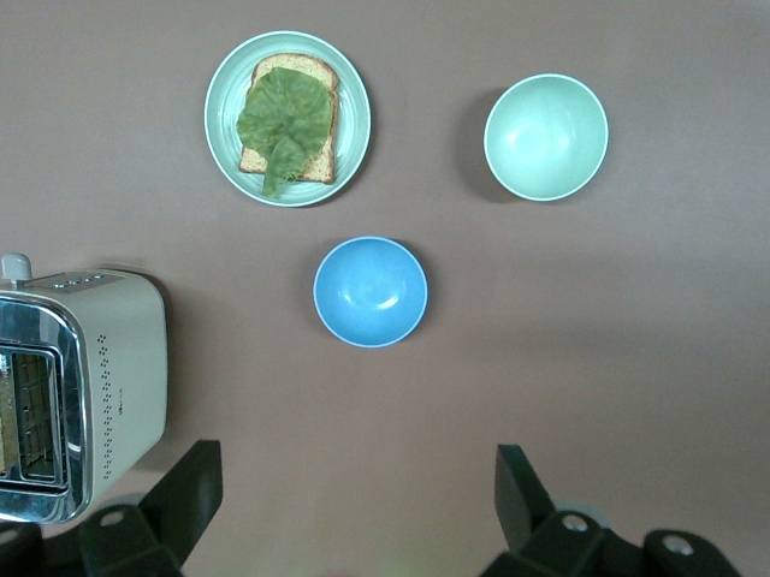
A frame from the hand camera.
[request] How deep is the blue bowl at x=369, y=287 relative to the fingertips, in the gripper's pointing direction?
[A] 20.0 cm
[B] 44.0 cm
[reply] B
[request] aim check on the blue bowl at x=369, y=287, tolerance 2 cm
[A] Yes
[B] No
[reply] B
